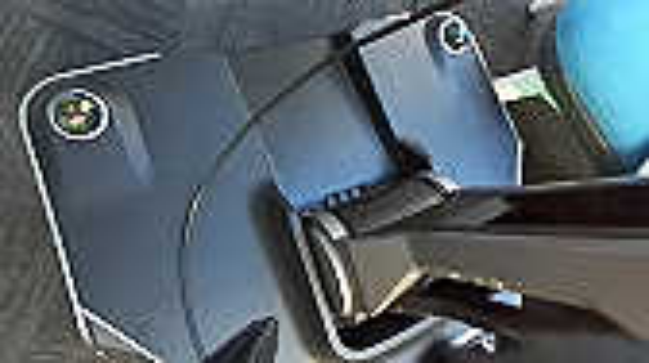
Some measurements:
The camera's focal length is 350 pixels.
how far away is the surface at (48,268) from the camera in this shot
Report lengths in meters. around 0.569 m
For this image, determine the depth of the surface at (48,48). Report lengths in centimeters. around 59.5 cm
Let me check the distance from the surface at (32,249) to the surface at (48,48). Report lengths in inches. around 13.6 in
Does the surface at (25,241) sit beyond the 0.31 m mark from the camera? yep
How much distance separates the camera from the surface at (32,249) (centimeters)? around 56.5 cm
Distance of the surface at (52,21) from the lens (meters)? around 0.599 m
